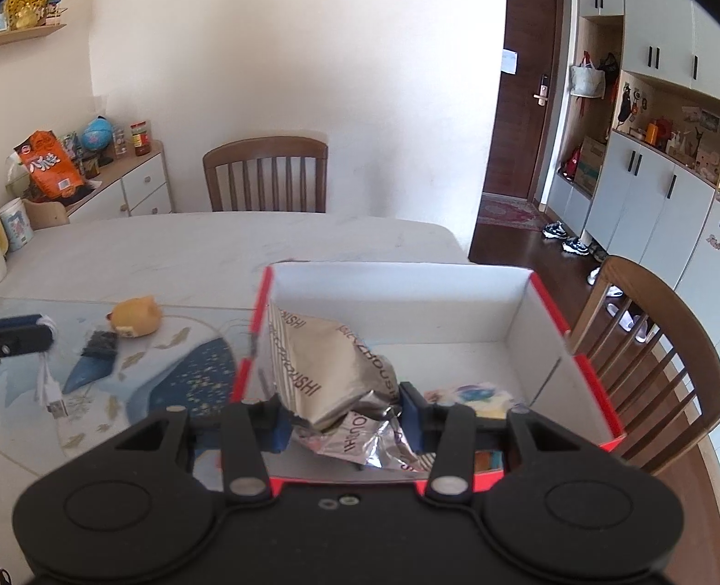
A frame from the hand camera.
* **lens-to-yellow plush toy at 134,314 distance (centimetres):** 34.9
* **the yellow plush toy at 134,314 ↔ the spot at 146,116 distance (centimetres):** 116.1
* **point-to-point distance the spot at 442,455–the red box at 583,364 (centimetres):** 23.7
